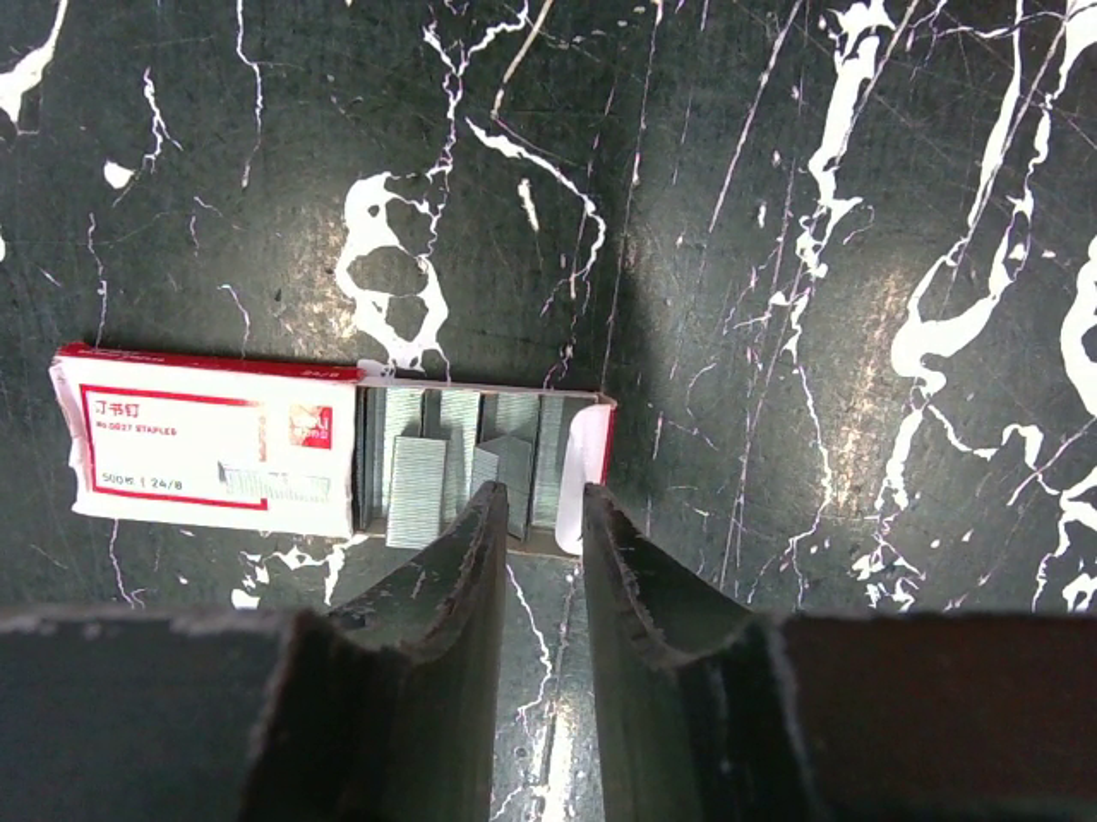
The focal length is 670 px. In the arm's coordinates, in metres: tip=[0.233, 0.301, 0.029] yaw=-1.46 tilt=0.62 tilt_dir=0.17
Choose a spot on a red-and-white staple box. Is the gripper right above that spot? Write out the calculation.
Red-and-white staple box: at (206, 442)
Spot straight below the gripper: (551, 479)
Offset right in the image ≈ -0.079 m
Offset up in the image ≈ 0.013 m
Image right, in the arm's axes = (cos(yaw), sin(yaw)) = (cos(-1.46), sin(-1.46)) = (0.111, -0.994)
Image up, in the arm's axes = (-sin(yaw), cos(yaw)) = (0.994, 0.111)
Move = offset right × image right + offset up × image up = -0.079 × (0.111, -0.994) + 0.013 × (0.994, 0.111) = (0.004, 0.080) m
New position = tip + move = (0.233, 0.301) + (0.004, 0.080) = (0.237, 0.381) m
Distance to move = √(0.004² + 0.080²) = 0.080 m
Lined up (within 0.02 m)? 0.080 ≥ 0.02, so no
